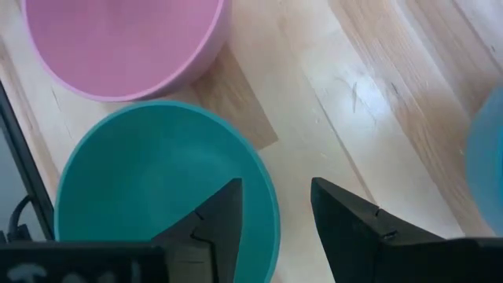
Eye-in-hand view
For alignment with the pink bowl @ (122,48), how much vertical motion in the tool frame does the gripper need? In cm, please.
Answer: up: 5.5
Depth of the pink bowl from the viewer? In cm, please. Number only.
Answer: 22.1
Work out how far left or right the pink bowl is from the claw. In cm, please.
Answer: left: 12.4
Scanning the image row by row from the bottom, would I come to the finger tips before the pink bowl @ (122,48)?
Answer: yes
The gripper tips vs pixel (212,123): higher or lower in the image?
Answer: lower
